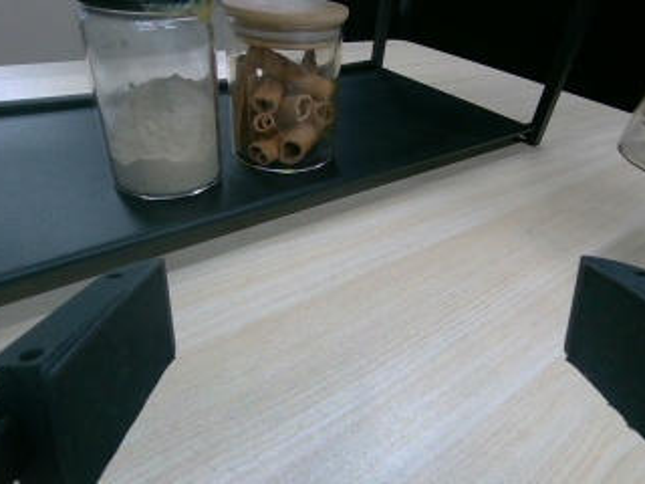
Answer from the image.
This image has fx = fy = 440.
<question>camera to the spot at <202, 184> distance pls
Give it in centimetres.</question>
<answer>Approximately 22.0 centimetres.</answer>
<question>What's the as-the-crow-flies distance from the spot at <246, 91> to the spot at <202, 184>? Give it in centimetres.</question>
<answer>Approximately 5.6 centimetres.</answer>
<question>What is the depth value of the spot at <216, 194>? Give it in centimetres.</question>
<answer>Approximately 22.3 centimetres.</answer>
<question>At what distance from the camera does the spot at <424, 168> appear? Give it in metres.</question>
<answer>Approximately 0.276 metres.</answer>
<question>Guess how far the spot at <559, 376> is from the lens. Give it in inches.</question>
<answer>Approximately 5.9 inches.</answer>
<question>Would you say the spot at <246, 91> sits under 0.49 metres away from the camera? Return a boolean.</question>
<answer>True</answer>
